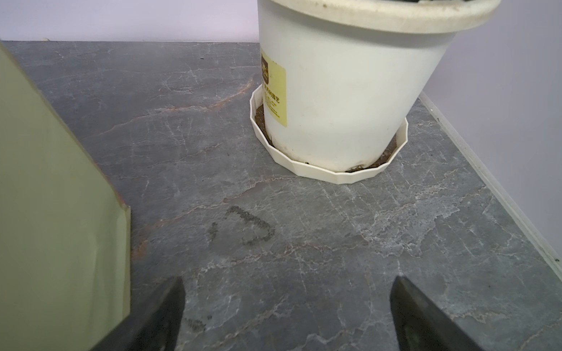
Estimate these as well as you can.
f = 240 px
Q1. How much farther than the spot at pixel (69,218) is the spot at pixel (335,90) from the camera? Reply in plain English.
A1. 29 mm farther.

Q2. depth from camera for the spot at pixel (125,32)
Reply in plain English.
A2. Approximately 362 mm.

Q3. Not the pixel distance, the real one: how far is the spot at pixel (145,278) from the spot at pixel (252,295)? Reply in plain English.
A3. 72 mm

Q4. Who is nearer to the camera, the spot at pixel (179,235) or the spot at pixel (312,94)? Reply in plain English.
A4. Pretty sure it's the spot at pixel (312,94).

Q5. Work out how far the spot at pixel (335,90) is from the spot at pixel (69,218). Reply in plain English.
A5. My estimate is 156 mm.

